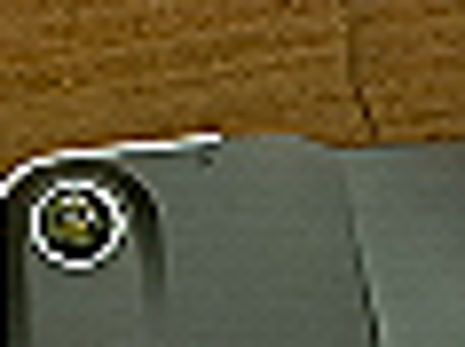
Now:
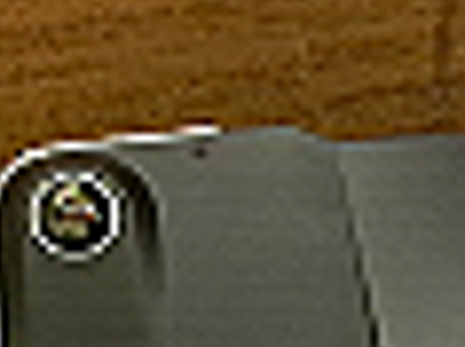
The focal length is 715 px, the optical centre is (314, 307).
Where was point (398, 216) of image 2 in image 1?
[399, 223]
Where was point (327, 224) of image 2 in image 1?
[328, 231]
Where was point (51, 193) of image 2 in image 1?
[52, 200]
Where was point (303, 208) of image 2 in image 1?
[305, 216]
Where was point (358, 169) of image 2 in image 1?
[358, 177]
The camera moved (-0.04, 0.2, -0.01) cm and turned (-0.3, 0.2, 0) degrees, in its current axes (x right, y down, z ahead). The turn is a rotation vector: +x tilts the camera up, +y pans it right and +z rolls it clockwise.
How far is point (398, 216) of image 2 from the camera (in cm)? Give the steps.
In image 1: (399, 223)
Lens distortion: small
With the camera's turn undone = (399, 223) rotated by (0.3, -0.2, 0) degrees = (397, 219)
Shift in y = 219 - 216 = 3 px, too small to triangulate
Depth by eye: about 52.8 cm
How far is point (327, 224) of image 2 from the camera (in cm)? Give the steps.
In image 1: (328, 231)
Lens distortion: small
With the camera's turn undone = (328, 231) rotated by (0.3, -0.2, 0) degrees = (326, 227)
Shift in y = 227 - 224 = 3 px, too small to triangulate
Depth by eye: about 47.8 cm
